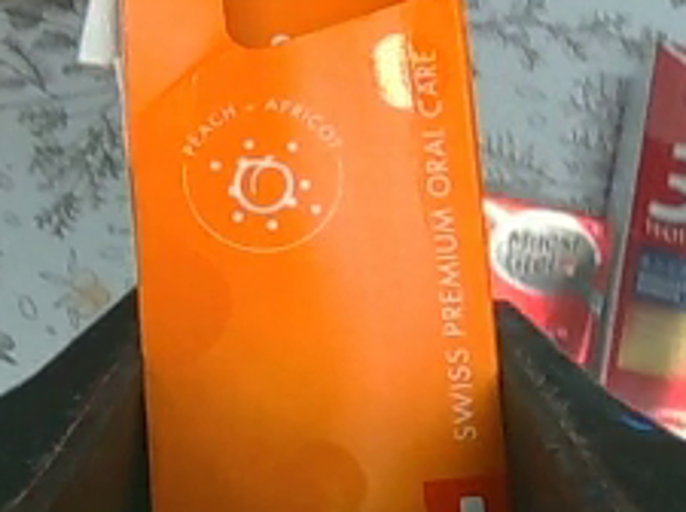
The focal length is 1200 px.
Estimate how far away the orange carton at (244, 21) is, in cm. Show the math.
True size ≈ 3.5 cm
Endpoints: (124, 30), (461, 7)
Size in the image = sqrt((461 - 124)^2 + (30 - 7)^2) = 338 px
Depth = focal length * true size / size in the image = 1200 * 3.5 / 338 = 12.4 cm
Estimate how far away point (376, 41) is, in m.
0.12
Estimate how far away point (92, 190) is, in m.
0.45
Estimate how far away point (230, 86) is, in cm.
12.2
